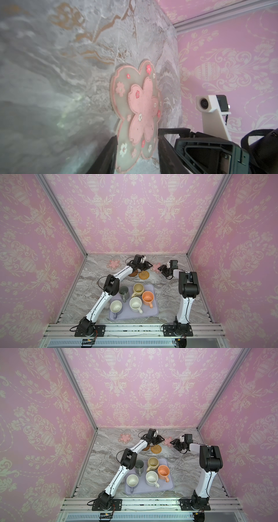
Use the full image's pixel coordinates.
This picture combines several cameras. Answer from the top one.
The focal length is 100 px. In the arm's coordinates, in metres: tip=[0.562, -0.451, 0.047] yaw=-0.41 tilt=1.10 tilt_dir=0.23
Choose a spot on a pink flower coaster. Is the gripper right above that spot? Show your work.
Pink flower coaster: at (140, 108)
Where the gripper would land: (117, 136)
Error right in the picture ≈ 0.046 m
Error up in the picture ≈ 0.023 m
Picture right, in the arm's axes = (cos(yaw), sin(yaw)) = (cos(-0.41), sin(-0.41)) = (0.917, -0.399)
Picture up, in the arm's axes = (-sin(yaw), cos(yaw)) = (0.399, 0.917)
Move = error right × picture right + error up × picture up = 0.046 × (0.917, -0.399) + 0.023 × (0.399, 0.917) = (0.051, 0.003) m
New position = tip + move = (0.562, -0.451) + (0.051, 0.003) = (0.613, -0.448) m
Length of the move = √(0.051² + 0.003²) = 0.051 m
Lined up (within 0.02 m)? 0.051 ≥ 0.02, so no
